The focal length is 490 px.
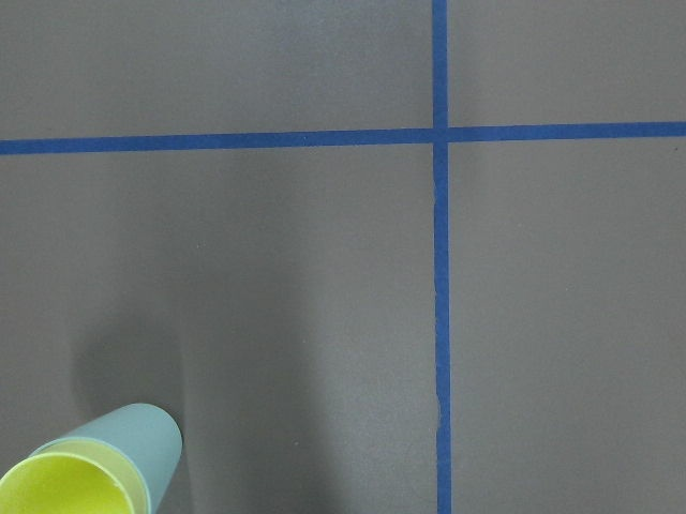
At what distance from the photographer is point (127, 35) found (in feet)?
1.117

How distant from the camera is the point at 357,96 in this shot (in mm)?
340

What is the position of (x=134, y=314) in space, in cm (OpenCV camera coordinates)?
(-14.8, 4.2, 35.0)

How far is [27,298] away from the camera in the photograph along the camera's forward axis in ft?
1.151

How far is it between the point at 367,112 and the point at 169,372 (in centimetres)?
23.0

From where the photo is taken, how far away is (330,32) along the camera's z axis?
0.338 m

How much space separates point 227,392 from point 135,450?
0.262 feet

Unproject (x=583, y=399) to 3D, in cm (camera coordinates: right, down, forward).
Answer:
(17.0, 10.3, 34.9)

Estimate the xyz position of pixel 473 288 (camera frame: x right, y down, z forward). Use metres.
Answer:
(0.091, 0.023, 0.347)

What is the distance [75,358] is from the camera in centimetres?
35.3

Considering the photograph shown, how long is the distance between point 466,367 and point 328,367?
9.8cm

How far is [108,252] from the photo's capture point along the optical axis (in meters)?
0.348

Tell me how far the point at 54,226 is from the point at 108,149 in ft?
0.220

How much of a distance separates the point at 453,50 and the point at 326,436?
284mm

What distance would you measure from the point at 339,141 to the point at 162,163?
0.124m

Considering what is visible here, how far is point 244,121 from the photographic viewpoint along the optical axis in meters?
0.343

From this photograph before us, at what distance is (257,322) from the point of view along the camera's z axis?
35.0 cm

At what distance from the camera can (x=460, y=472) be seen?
35.3 cm
